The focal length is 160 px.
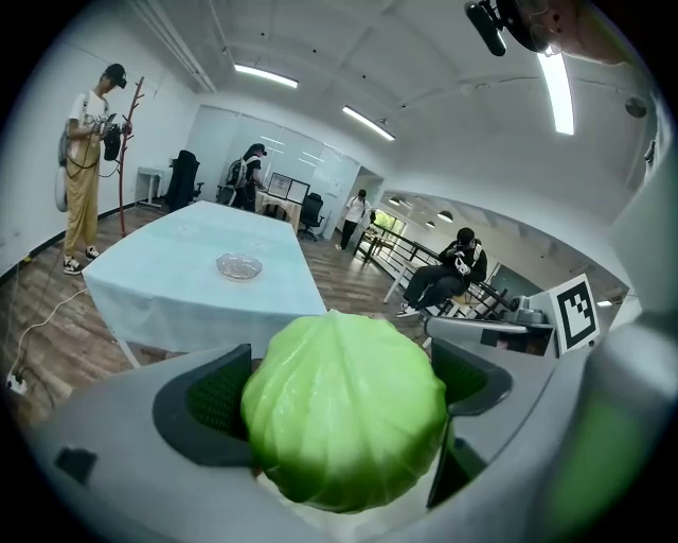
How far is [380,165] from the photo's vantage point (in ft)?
13.670

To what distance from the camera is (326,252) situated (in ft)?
11.539

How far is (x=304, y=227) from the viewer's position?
4.019 meters

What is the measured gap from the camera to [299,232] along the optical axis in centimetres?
388.5

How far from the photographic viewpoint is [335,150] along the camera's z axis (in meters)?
3.597

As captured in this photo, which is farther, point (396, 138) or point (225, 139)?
point (396, 138)

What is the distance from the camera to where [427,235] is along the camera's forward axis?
4.061m

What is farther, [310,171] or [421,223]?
[421,223]

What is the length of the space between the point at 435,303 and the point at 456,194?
2.474 meters

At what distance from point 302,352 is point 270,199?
346.0 centimetres

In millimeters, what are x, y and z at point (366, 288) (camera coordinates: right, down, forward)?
(439, 340, 2687)

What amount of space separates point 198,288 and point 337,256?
3.310 meters

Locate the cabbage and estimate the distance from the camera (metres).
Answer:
(345, 409), 0.051 metres

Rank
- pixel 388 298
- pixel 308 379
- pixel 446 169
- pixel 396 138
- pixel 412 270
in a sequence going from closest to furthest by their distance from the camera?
pixel 308 379 → pixel 412 270 → pixel 388 298 → pixel 446 169 → pixel 396 138

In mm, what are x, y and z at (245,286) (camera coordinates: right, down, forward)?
(-296, 56, 455)

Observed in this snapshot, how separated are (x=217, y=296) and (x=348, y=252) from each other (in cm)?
387.9

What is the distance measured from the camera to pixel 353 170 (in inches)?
159.29

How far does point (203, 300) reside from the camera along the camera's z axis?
33.5 centimetres
